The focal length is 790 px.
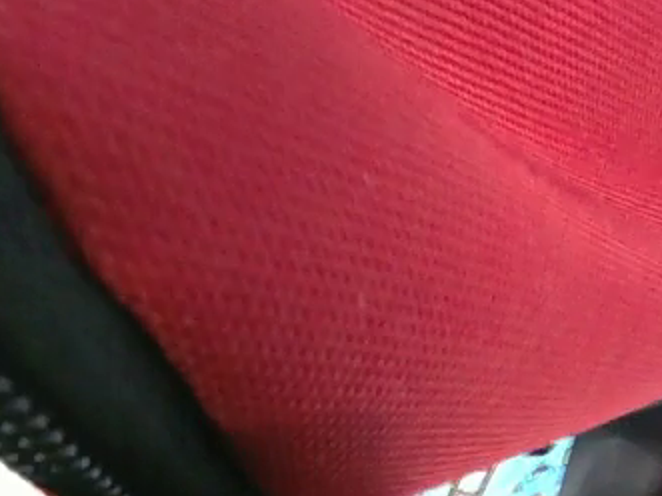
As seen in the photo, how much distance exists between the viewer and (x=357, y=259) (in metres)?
0.078

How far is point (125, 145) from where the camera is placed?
0.214 ft

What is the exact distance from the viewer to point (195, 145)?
0.068 meters

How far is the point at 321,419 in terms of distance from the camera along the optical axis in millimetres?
81

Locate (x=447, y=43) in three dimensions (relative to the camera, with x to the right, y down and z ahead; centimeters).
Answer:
(1.5, -2.6, 10.4)

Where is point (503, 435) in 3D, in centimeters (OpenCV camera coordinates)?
(2.2, 2.4, 9.8)

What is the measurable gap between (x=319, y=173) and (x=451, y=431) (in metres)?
0.036

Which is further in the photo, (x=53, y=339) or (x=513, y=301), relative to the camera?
(x=513, y=301)

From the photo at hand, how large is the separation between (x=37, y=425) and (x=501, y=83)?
7.4cm

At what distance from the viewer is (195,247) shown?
69 millimetres

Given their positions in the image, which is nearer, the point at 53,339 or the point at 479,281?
the point at 53,339

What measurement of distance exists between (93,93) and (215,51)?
0.47 inches

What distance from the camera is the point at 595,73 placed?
0.116 meters

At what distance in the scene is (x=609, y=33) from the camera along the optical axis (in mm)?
116

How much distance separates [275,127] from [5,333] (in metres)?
0.030

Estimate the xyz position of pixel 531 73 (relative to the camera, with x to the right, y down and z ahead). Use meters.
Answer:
(0.027, -0.024, 0.111)

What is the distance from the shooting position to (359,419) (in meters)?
0.083

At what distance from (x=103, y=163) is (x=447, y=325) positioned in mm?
41

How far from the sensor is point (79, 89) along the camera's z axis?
0.063 meters
